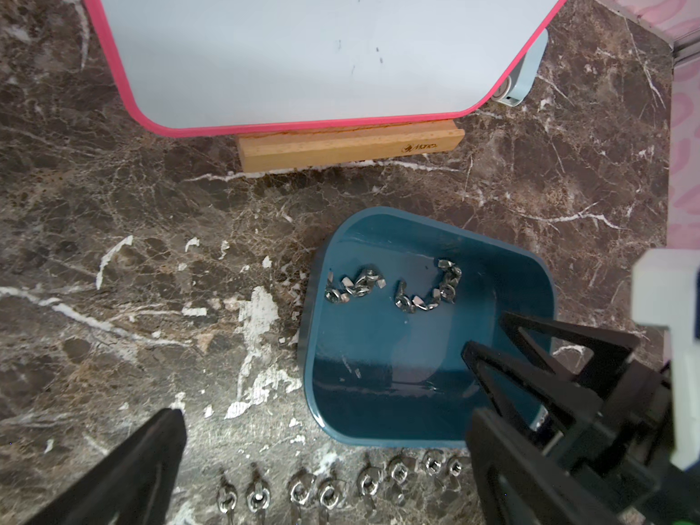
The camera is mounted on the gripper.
From the hand camera, give the wooden stand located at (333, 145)'s vertical offset from the gripper centerline. I need it in mm. Format: JSON Count up as positive.
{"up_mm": 54}

Quick one: depth of the wooden stand, in mm? Format: JSON
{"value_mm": 221}

how far sideways is the wooden stand from the tool tip
I need it in mm. Format: JSON Use signs: + is right.
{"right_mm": 6}

